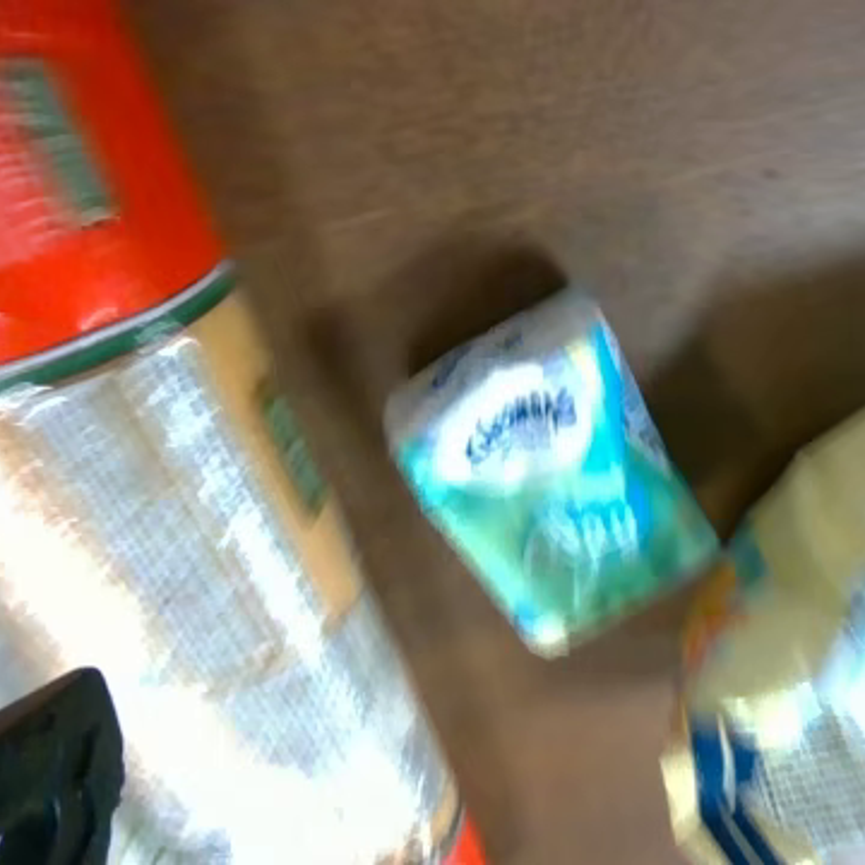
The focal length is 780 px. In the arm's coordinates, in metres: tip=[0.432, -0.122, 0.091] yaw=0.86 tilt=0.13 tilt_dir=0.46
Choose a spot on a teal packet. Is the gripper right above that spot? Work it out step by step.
Teal packet: at (522, 436)
Going straight down, the gripper lands at: (458, 416)
Gap right in the image ≈ 0.014 m
Gap up in the image ≈ -0.005 m
Image right, in the arm's axes = (cos(yaw), sin(yaw)) = (cos(0.86), sin(0.86)) = (0.652, 0.758)
Image up, in the arm's axes = (-sin(yaw), cos(yaw)) = (-0.758, 0.652)
Move = gap right × image right + gap up × image up = 0.014 × (0.652, 0.758) + (-0.005) × (-0.758, 0.652) = (0.013, 0.007) m
Goal = tip + move = (0.432, -0.122) + (0.013, 0.007) = (0.445, -0.115) m
Distance to move = √(0.013² + 0.007²) = 0.015 m
Lined up (within 0.02 m)? 0.015 < 0.02, so yes
